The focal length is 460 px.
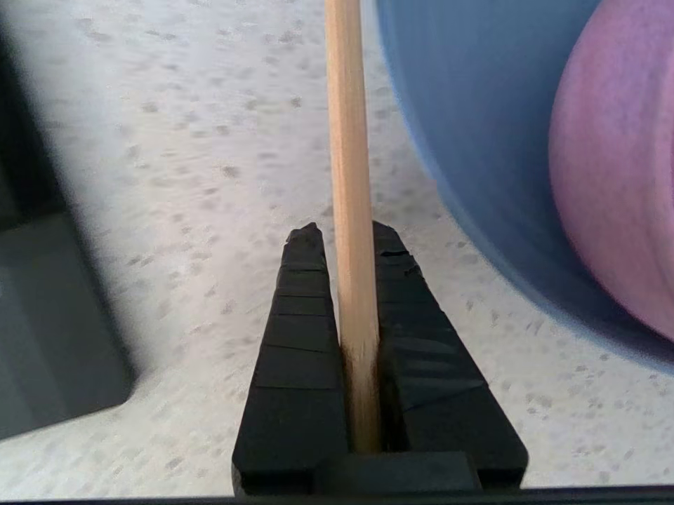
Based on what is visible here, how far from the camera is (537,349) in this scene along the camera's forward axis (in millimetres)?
166

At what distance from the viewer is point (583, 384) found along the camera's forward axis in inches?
6.58

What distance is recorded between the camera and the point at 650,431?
170mm

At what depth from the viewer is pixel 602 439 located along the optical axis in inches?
6.62

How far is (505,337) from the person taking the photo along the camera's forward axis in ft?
0.540

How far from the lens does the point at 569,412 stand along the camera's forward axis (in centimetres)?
16.7
